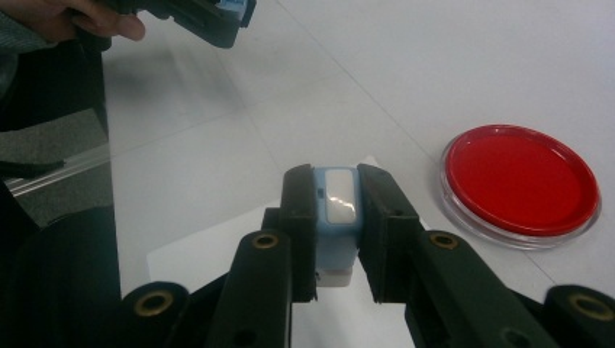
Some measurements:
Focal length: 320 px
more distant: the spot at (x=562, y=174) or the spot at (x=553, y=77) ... The spot at (x=553, y=77)
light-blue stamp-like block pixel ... (x=334, y=218)
